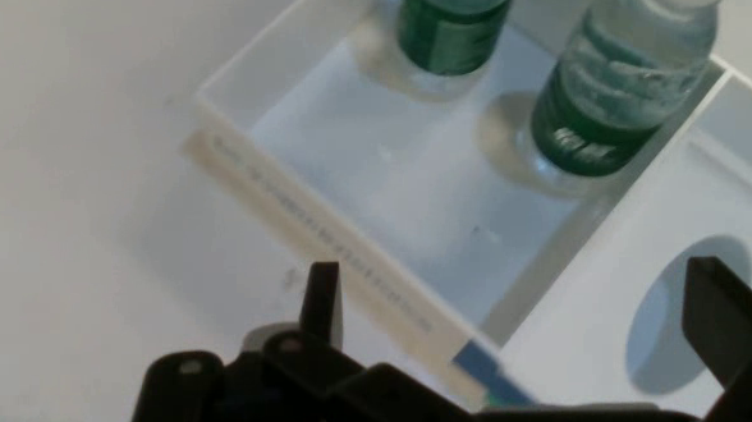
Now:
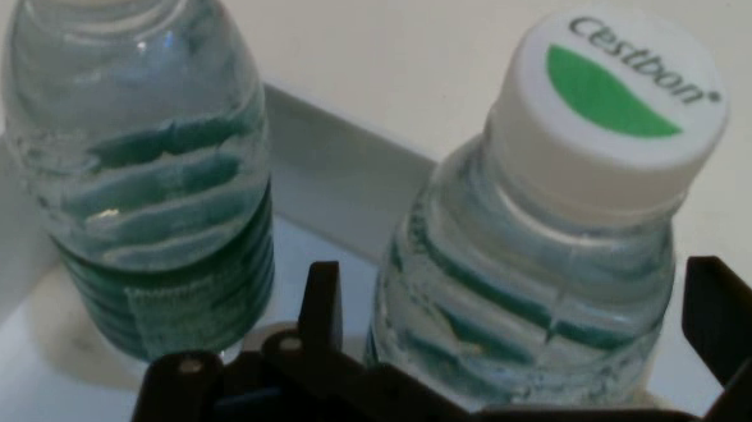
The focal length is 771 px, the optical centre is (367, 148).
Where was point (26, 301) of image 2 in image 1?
[346, 33]
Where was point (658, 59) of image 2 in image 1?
out of view
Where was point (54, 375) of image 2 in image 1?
[361, 76]
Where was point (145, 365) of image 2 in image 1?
[421, 73]
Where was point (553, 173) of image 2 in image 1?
out of view
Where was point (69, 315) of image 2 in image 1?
[370, 46]
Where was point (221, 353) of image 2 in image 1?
[463, 75]
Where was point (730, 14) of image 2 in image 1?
out of view
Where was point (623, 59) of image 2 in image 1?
out of view
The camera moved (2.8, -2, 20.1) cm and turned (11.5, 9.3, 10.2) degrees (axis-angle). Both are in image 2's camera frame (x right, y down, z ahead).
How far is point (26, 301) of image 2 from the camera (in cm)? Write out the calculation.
In image 1: (346, 33)
Lens distortion: small
Without the rotation = (346, 33) rotated by (-11.5, -9.3, -10.2) degrees = (214, 204)
Parallax in x = 214 - 26 = 188 px
Pixels from centre = 214 - 367 = -153 px
Depth = (focal length * move right - pixels from centre * move ahead) / parallax = (771 * 2.8 - (-153) * 20.1) / 188 = (2158.8 - (-3075.3)) / 188 = 5234.1 / 188 = 27.8 cm
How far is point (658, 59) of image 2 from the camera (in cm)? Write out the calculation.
In image 1: out of view, so can't triangulate
Estimated depth ≈ 11.7 cm
